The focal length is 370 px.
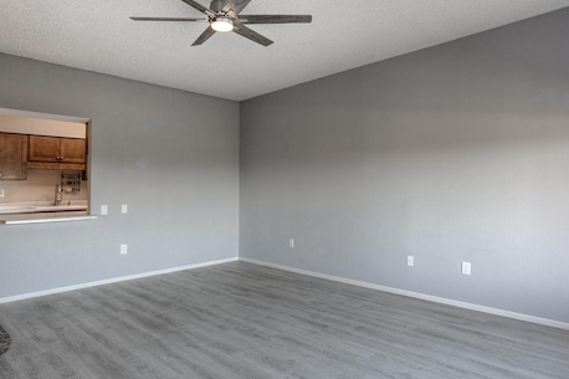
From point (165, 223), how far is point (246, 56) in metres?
2.74

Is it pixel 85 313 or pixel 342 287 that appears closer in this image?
pixel 85 313

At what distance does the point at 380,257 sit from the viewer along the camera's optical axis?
4477 mm

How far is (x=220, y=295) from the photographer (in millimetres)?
4383

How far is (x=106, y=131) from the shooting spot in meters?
4.98

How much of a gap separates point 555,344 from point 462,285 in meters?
1.00

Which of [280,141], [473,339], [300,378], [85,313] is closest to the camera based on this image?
[300,378]

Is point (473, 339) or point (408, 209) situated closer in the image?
point (473, 339)

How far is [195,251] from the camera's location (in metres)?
5.92

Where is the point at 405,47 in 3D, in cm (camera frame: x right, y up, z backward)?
(134, 157, -401)

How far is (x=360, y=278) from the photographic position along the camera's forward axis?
4.71 meters

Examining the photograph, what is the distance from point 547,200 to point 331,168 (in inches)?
100

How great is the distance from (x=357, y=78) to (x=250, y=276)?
3.03 meters

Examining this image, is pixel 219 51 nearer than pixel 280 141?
Yes

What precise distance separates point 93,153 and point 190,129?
1455 millimetres

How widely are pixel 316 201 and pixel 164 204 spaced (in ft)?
7.30

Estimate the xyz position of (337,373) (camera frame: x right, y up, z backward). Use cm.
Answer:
(36, -123, -253)

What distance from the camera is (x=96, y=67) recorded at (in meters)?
4.71

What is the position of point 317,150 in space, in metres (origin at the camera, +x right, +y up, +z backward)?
(0.47, 0.55, -5.23)

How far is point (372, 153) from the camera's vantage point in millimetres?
4563

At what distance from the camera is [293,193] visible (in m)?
5.55

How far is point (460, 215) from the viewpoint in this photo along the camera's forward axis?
3775 millimetres

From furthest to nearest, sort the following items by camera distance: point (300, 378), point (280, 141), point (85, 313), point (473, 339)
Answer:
point (280, 141) > point (85, 313) > point (473, 339) > point (300, 378)
